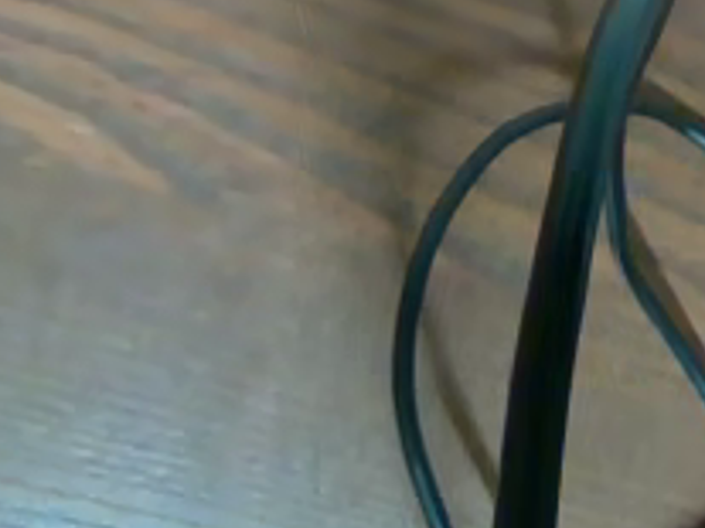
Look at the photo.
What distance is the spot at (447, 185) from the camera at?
27.6 cm
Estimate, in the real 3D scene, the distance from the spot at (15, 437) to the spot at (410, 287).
9.7 cm
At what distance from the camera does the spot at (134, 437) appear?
26.9 cm
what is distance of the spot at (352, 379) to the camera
27.2 cm
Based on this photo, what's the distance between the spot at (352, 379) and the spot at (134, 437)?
5.2 cm
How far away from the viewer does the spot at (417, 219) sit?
27.5 cm
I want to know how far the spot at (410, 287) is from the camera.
27.3 cm
